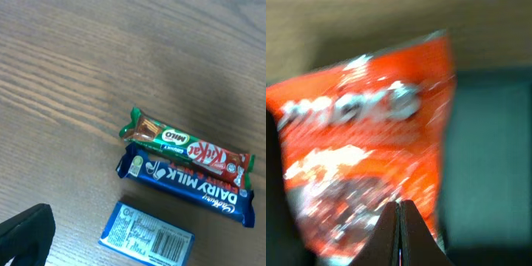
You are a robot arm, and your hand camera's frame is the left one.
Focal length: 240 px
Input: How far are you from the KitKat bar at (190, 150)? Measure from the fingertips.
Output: The gap is 14.7 centimetres.
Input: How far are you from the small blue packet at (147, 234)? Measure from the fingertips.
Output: The gap is 12.4 centimetres.
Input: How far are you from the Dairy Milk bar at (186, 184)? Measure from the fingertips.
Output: The gap is 13.9 centimetres.
